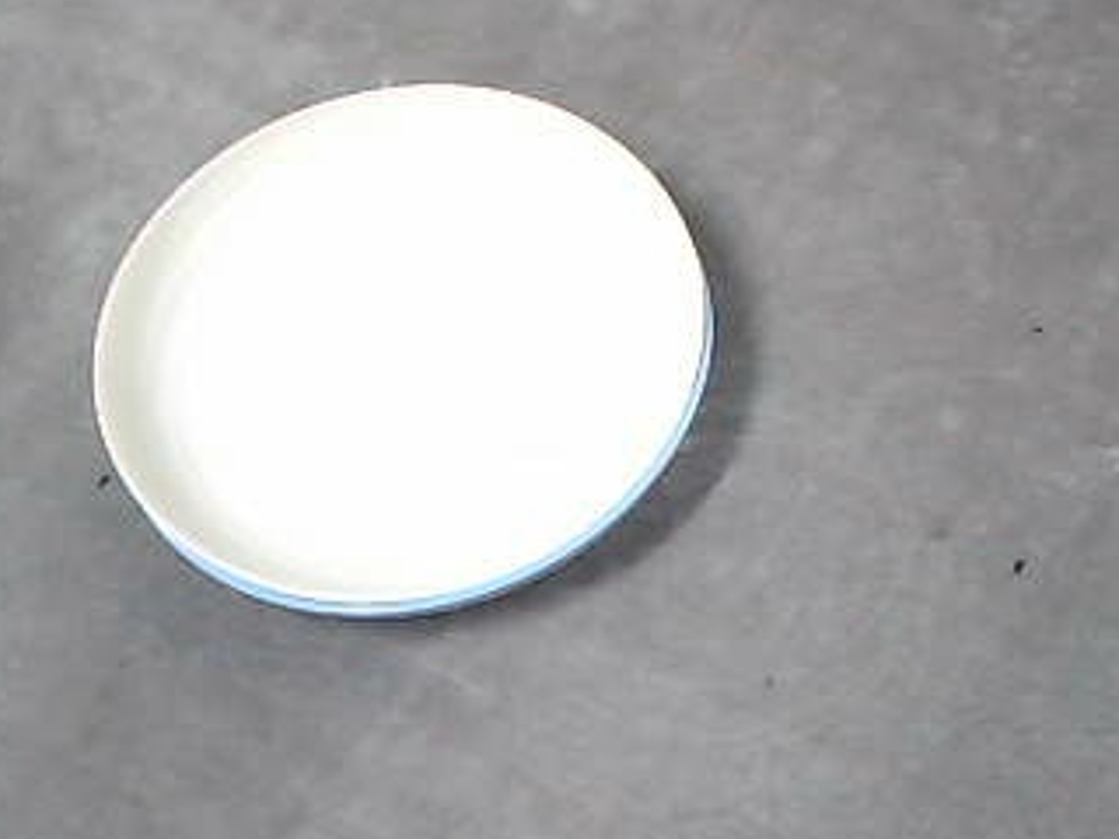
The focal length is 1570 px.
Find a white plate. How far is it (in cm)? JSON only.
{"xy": [403, 344], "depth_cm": 53.7}
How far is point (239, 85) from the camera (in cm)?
63.6
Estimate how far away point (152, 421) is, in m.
0.53
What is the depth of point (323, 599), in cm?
47.4
